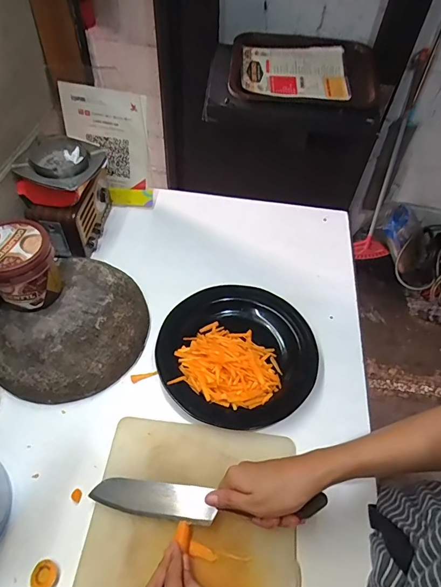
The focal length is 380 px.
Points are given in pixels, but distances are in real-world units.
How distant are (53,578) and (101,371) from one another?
0.226 m

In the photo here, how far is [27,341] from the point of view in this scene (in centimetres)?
50.5

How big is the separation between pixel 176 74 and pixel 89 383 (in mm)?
1348

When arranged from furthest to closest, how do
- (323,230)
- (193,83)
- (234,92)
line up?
(193,83), (234,92), (323,230)

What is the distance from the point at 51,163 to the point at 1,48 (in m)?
0.162

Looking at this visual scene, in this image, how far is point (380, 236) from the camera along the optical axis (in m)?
1.773

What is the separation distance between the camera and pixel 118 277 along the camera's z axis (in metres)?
0.591

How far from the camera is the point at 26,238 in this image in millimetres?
492

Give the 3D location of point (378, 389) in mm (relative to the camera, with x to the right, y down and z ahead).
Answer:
(624, 381, 1513)

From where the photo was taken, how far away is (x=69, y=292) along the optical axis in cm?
55.8

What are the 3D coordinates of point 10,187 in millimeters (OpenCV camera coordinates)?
(-319, -162, 582)

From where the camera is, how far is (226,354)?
1.694 feet

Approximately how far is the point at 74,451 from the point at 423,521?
40.2cm

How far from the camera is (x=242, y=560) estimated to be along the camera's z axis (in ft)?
1.353

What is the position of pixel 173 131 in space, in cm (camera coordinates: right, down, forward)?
(-20.1, -69.8, 164.7)

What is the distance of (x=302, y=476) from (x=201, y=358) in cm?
20.2

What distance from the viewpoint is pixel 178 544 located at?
40.2cm

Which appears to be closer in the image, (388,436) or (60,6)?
(388,436)

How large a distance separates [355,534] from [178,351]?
1.029 feet

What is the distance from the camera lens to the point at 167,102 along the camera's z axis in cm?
157.3

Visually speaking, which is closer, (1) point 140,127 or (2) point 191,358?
(2) point 191,358

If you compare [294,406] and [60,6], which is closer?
[294,406]

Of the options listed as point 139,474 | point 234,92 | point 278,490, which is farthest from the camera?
point 234,92
